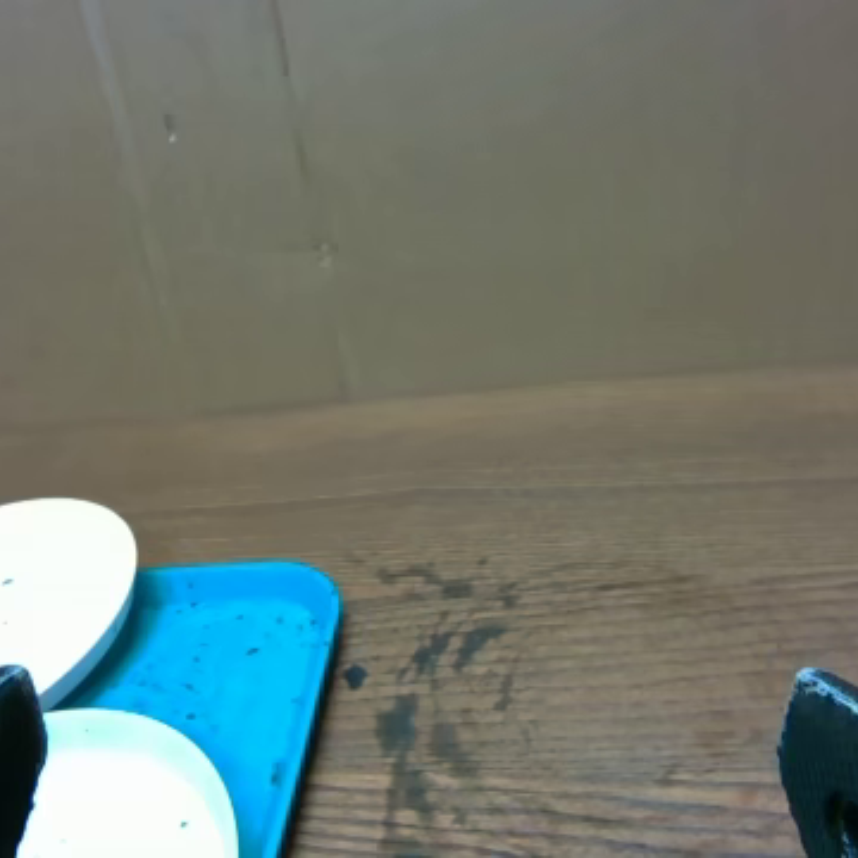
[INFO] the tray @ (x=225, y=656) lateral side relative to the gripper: left
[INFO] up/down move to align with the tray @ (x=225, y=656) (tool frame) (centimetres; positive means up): -18.8
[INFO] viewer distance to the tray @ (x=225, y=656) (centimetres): 37.8
